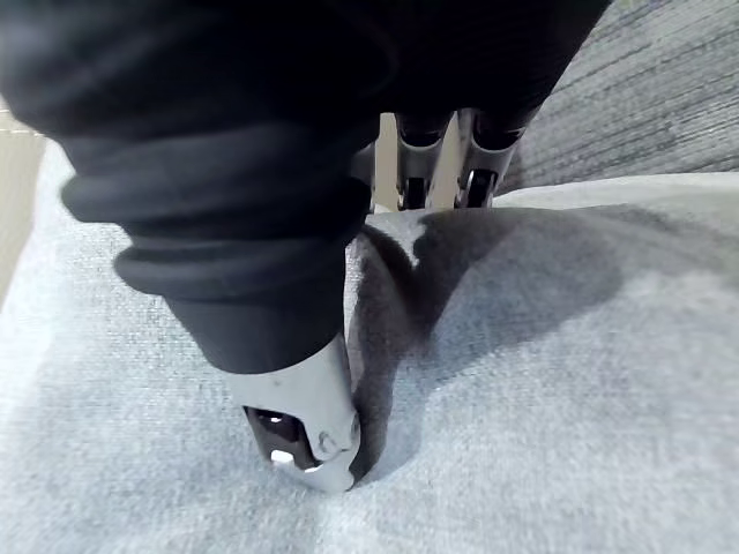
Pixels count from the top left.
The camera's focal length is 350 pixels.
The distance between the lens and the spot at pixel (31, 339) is 0.106 metres.
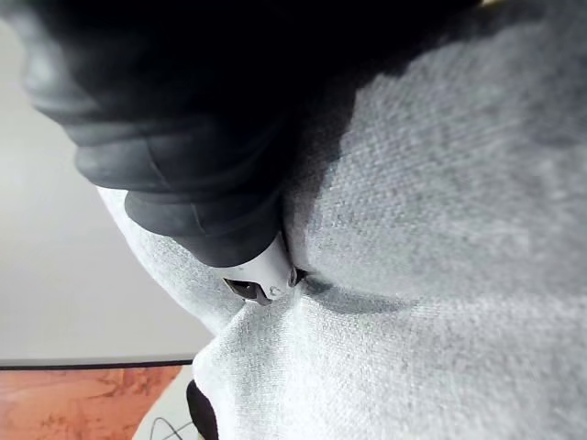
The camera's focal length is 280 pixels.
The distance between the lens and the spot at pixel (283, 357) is 0.113 metres.
